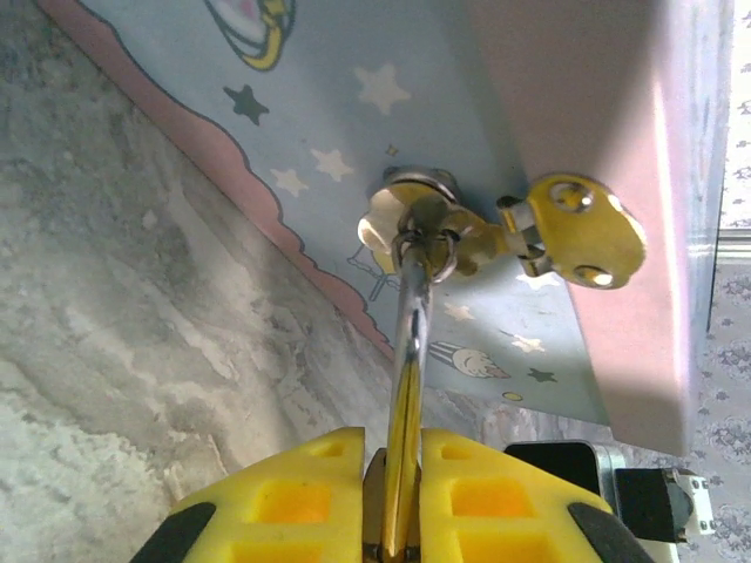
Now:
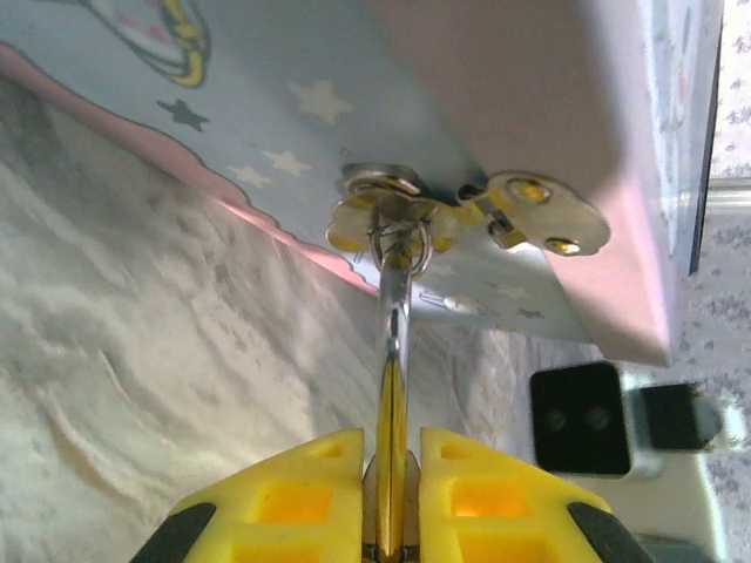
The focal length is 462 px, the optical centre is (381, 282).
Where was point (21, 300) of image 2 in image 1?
[159, 396]
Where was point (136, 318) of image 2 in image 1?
[237, 404]
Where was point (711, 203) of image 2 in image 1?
[721, 254]
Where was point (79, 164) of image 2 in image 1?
[205, 280]
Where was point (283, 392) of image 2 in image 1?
hidden
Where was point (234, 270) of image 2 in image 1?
[311, 356]
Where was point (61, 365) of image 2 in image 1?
[182, 448]
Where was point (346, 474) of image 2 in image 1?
on the gripper
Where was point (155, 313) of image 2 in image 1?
[251, 399]
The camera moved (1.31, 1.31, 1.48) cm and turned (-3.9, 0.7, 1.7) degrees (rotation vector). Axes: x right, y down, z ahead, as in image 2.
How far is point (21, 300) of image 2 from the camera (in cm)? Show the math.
Same point in image 1: (159, 396)
Lens distortion: small
With the camera's turn undone = (159, 396) rotated by (3.9, -0.7, -1.7) degrees = (158, 370)
Disparity in x = 158 - 21 = 137 px
Pixels from centre = 158 - 381 = -223 px
Depth = (focal length * move right - pixels from centre * move ahead) / disparity = (462 * 1.31 - (-223) * 1.48) / 137 = (605.22 - (-330.04)) / 137 = 935.26 / 137 = 6.8 cm
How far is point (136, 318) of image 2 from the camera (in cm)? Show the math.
Same point in image 1: (237, 404)
Lens distortion: small
With the camera's turn undone = (237, 404) rotated by (3.9, -0.7, -1.7) degrees = (236, 376)
Disparity in x = 236 - 136 = 100 px
Pixels from centre = 236 - 381 = -145 px
Depth = (focal length * move right - pixels from centre * move ahead) / disparity = (462 * 1.31 - (-145) * 1.48) / 100 = (605.22 - (-214.6)) / 100 = 819.82 / 100 = 8.2 cm
